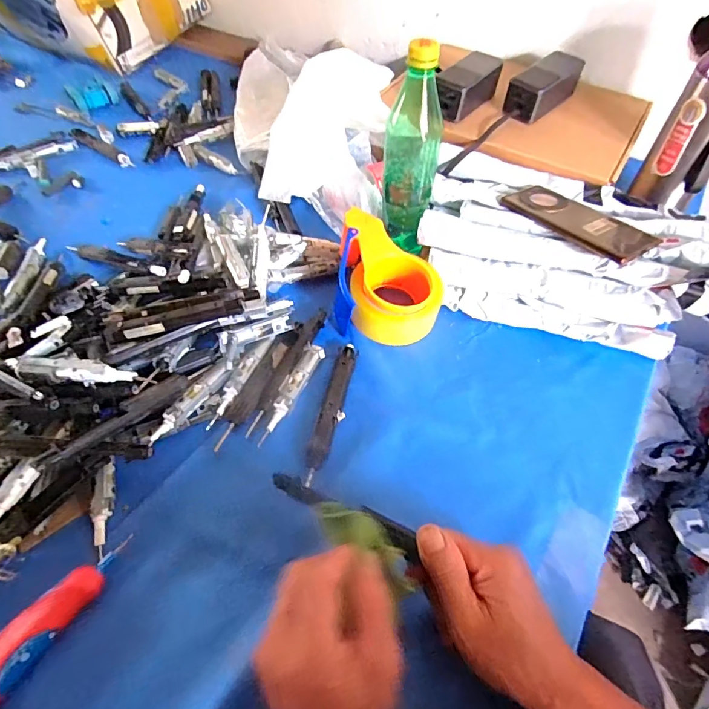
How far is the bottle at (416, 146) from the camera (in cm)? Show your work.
Edges: (431, 38), (398, 247)
Real size across the line of sight ≈ 23.6 cm
Apparent size = √((431 − 398)² + (247 − 38)²) = 212 px
Focal length ≈ 460 px
Depth = focal length × real size ÷ apparent size = 460 × 23.6 ÷ 212 = 51.2 cm
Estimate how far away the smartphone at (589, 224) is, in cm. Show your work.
Edges: (509, 192), (644, 253)
Real size across the line of sight ≈ 16.9 cm
Apparent size = √((644 − 509)² + (253 − 192)²) = 148 px
Depth = focal length × real size ÷ apparent size = 460 × 16.9 ÷ 148 = 52.5 cm
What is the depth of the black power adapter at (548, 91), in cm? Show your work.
Edges: (504, 113), (582, 59)
Real size across the line of sight ≈ 14.1 cm
Apparent size = √((582 − 504)² + (113 − 59)²) = 95 px
Depth = focal length × real size ÷ apparent size = 460 × 14.1 ÷ 95 = 68.3 cm
